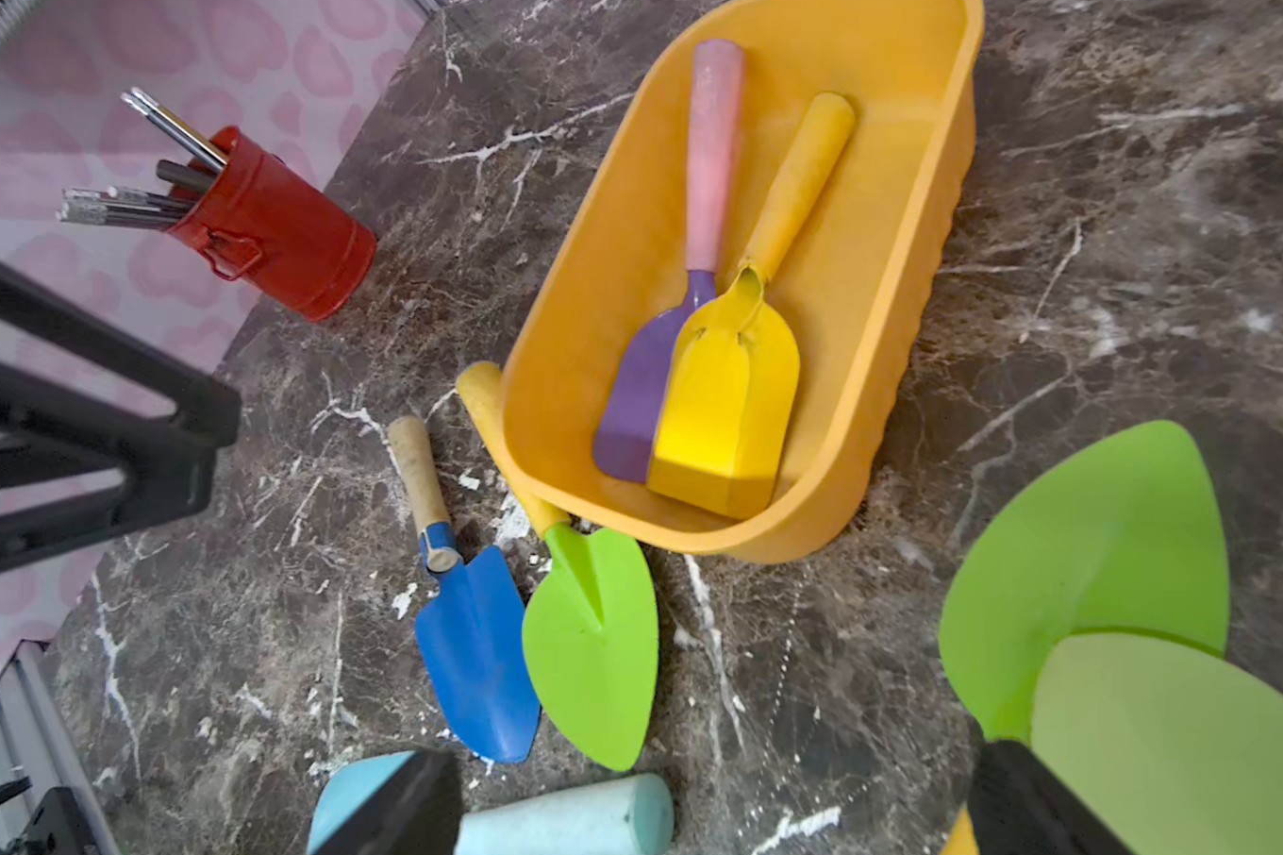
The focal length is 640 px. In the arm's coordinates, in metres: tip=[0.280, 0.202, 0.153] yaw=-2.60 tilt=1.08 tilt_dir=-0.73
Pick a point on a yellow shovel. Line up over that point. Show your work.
Yellow shovel: at (725, 406)
Where the gripper would land: (912, 813)
Error right in the picture ≈ -0.049 m
Error up in the picture ≈ 0.139 m
Picture right, in the arm's axes = (cos(yaw), sin(yaw)) = (cos(-2.60), sin(-2.60)) = (-0.857, -0.516)
Picture up, in the arm's axes = (-sin(yaw), cos(yaw)) = (0.516, -0.857)
Move = error right · picture right + error up · picture up = -0.049 · (-0.857, -0.516) + 0.139 · (0.516, -0.857) = (0.114, -0.094) m
Target = tip + move = (0.280, 0.202) + (0.114, -0.094) = (0.394, 0.108) m
Distance to move = √(0.114² + (-0.094)²) = 0.148 m
Lined up already (within 0.02 m)? 0.148 ≥ 0.02, so no
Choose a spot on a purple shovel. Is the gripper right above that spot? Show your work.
Purple shovel: at (638, 386)
Where the gripper would land: (912, 813)
Error right in the picture ≈ -0.101 m
Error up in the picture ≈ 0.169 m
Picture right, in the arm's axes = (cos(yaw), sin(yaw)) = (cos(-2.60), sin(-2.60)) = (-0.857, -0.516)
Picture up, in the arm's axes = (-sin(yaw), cos(yaw)) = (0.516, -0.857)
Move = error right · picture right + error up · picture up = -0.101 · (-0.857, -0.516) + 0.169 · (0.516, -0.857) = (0.174, -0.093) m
Target = tip + move = (0.280, 0.202) + (0.174, -0.093) = (0.454, 0.109) m
Distance to move = √(0.174² + (-0.093)²) = 0.197 m
Lined up (within 0.02 m)? 0.197 ≥ 0.02, so no
